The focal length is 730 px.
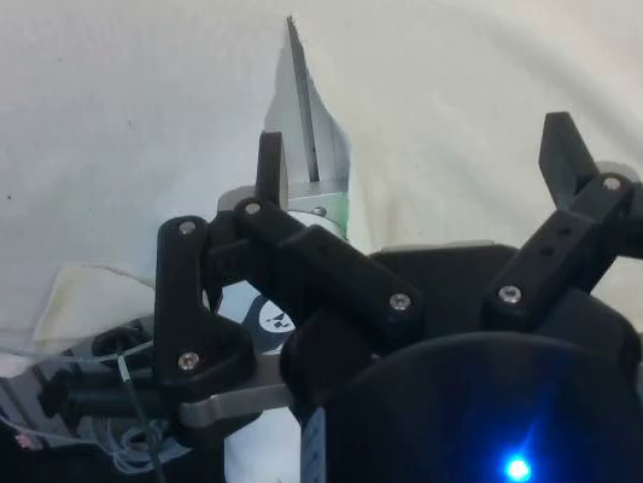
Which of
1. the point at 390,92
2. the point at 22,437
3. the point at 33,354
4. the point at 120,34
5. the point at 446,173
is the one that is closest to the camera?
the point at 120,34

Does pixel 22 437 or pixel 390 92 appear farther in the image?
pixel 22 437

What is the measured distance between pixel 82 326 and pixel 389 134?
357 millimetres

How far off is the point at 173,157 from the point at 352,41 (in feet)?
0.583

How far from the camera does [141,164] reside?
0.615 m

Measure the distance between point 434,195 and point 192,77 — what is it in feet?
0.780

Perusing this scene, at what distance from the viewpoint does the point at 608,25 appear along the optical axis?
1.851 feet

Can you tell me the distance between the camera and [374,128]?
608 mm

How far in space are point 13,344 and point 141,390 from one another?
0.444 ft

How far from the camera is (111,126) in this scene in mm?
587

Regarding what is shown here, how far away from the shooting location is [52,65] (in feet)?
1.800

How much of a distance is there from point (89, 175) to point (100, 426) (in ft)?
1.110

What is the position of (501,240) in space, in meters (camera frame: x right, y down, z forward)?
(0.172, -0.001, 0.701)

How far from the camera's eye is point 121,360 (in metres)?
0.719

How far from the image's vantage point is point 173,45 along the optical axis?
54.6cm

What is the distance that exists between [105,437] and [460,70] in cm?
56.8

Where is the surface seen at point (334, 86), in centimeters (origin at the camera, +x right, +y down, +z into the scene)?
(1.0, -12.2, 57.9)

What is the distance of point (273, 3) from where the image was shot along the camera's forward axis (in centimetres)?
53.0

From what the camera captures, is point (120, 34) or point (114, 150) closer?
point (120, 34)

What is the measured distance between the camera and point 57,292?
70.1 cm

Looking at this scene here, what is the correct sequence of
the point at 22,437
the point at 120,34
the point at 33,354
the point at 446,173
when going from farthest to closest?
1. the point at 22,437
2. the point at 33,354
3. the point at 446,173
4. the point at 120,34

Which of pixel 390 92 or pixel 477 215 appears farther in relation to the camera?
pixel 477 215

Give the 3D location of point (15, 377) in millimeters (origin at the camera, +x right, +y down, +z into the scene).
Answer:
(-330, 146, 798)
